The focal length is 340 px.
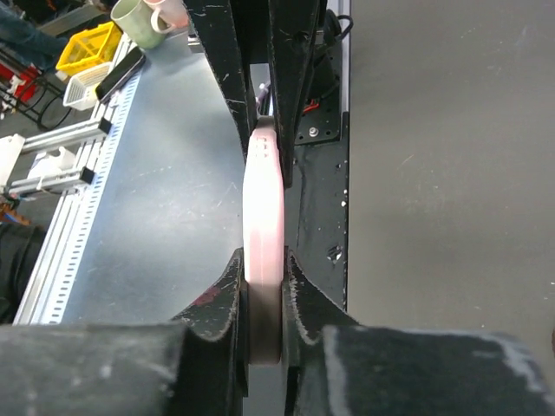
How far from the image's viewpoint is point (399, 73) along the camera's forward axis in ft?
1.554

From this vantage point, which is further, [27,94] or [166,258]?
[27,94]

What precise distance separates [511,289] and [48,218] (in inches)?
34.51

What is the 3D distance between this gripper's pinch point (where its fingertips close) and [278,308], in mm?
64

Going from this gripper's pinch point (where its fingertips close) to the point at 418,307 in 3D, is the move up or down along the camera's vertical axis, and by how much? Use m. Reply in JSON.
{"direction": "down", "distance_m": 0.079}

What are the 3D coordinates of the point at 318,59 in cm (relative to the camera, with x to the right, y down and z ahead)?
(5.5, -20.1, 45.0)

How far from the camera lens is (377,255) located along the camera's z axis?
1.267 feet

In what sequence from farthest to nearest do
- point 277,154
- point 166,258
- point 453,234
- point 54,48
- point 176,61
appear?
point 54,48, point 176,61, point 166,258, point 453,234, point 277,154

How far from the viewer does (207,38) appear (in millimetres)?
144

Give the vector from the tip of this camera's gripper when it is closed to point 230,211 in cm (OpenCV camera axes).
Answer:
(-6.4, -1.9, 34.4)

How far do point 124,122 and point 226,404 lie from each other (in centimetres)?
75.4

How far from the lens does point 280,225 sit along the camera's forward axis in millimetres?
111

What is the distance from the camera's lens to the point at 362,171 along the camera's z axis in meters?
0.436

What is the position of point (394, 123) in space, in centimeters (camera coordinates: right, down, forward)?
(15.3, -11.5, 44.5)

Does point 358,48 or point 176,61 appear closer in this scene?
point 358,48

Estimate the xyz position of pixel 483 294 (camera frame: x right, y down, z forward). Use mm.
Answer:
(201, 81, 329)

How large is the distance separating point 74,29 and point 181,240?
2.936m

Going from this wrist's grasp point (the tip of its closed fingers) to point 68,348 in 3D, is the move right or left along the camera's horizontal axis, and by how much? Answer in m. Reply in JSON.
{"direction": "left", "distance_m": 0.016}

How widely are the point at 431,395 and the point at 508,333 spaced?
0.355m

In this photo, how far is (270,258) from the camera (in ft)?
0.360

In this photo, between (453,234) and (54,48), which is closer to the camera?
(453,234)

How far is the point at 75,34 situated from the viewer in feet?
8.032

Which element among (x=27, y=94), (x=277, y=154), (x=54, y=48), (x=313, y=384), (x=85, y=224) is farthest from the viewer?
(x=27, y=94)

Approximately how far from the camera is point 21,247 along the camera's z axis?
774mm

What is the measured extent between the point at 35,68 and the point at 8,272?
265.4 centimetres

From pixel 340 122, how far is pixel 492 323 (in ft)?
0.984

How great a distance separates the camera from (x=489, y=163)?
1.229 feet
